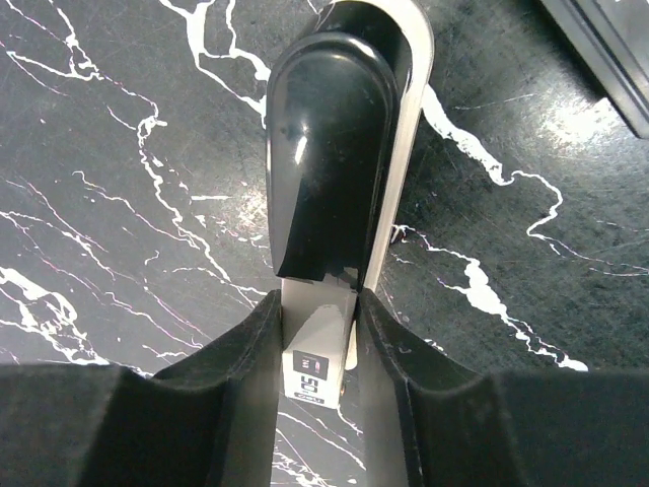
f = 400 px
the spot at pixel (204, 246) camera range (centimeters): 18.2
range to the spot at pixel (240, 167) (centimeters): 15.6
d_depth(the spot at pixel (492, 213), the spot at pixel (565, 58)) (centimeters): 2.9
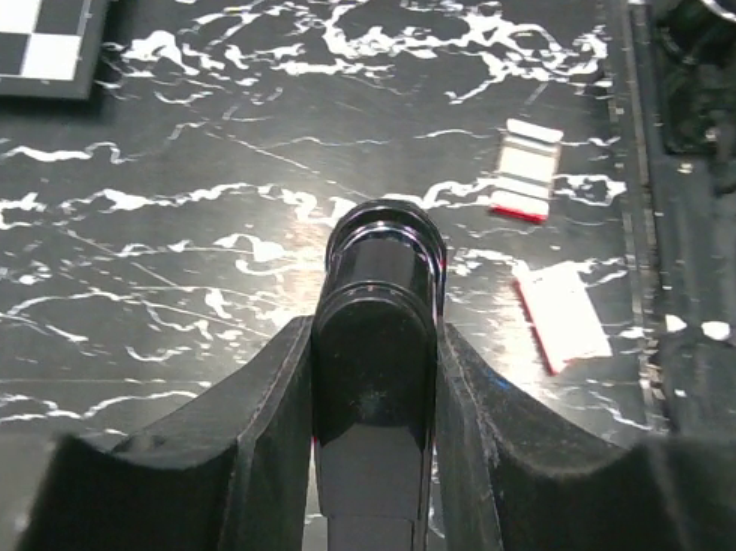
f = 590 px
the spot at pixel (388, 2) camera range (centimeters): 45.7
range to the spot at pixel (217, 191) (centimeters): 42.1
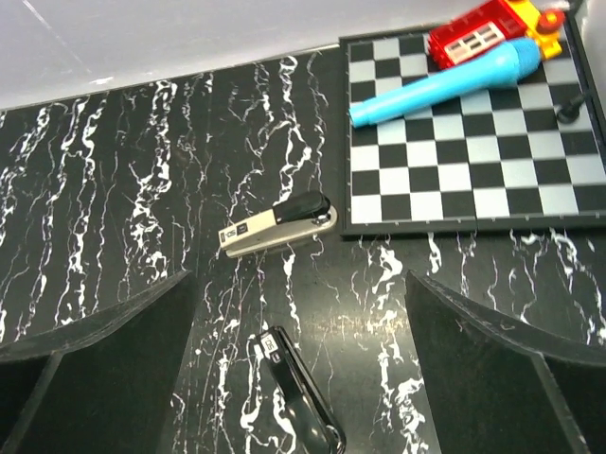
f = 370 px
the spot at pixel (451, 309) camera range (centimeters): 10.4
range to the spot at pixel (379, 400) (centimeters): 40.3
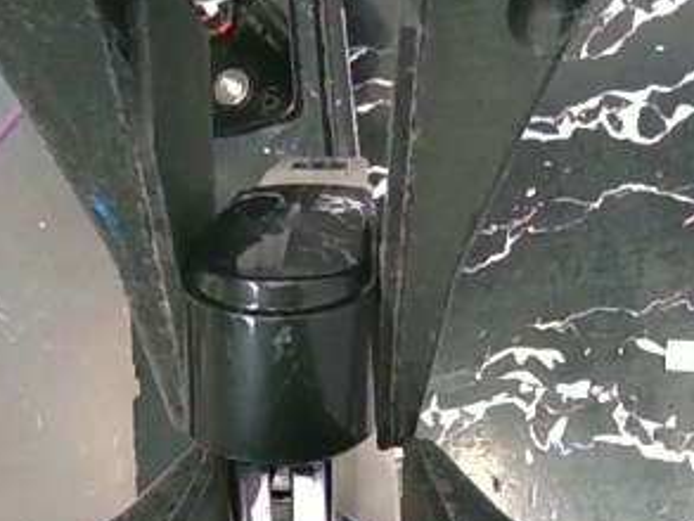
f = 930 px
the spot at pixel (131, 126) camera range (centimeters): 11.1
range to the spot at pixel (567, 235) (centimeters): 42.7
